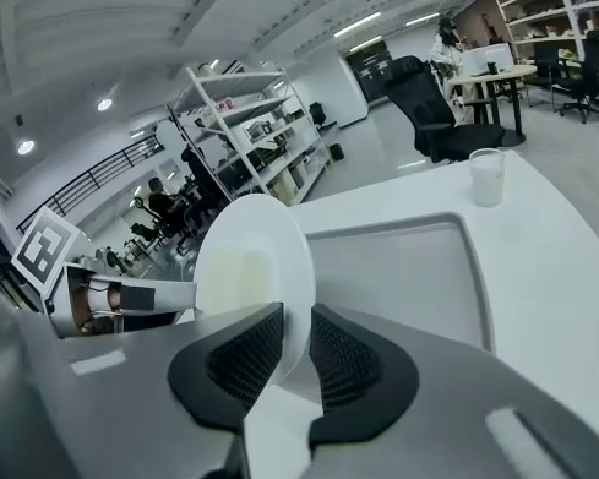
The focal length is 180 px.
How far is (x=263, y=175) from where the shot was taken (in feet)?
6.033

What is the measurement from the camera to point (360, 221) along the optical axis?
359mm

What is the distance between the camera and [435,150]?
0.889 meters

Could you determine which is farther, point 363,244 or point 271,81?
point 271,81

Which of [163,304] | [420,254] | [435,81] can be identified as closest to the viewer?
[163,304]

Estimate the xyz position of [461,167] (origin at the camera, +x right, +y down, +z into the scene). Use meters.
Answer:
(0.337, -0.141, 0.289)

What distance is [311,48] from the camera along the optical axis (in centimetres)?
316.5

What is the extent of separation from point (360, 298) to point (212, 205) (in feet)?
7.310

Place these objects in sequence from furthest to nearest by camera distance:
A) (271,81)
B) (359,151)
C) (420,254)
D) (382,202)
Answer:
(359,151) → (271,81) → (382,202) → (420,254)

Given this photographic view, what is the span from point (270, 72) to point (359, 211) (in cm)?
272.6

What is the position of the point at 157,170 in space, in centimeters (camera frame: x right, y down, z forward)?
(-527.9, -239.8, 554.5)

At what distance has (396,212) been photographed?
319mm

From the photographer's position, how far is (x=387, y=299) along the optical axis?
18.9 cm

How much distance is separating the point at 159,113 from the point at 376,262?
853.9cm

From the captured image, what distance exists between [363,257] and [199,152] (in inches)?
80.69

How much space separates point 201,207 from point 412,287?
2.298 meters

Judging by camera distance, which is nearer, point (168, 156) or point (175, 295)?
point (175, 295)

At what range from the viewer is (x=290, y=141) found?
8.295 feet

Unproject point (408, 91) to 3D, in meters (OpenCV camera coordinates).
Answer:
(0.769, -1.018, 0.930)

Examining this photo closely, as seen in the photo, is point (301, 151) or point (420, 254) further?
point (301, 151)

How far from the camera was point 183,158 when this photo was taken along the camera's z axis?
1.939 meters

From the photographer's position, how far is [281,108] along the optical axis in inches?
104.89

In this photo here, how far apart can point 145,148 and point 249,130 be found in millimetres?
6317
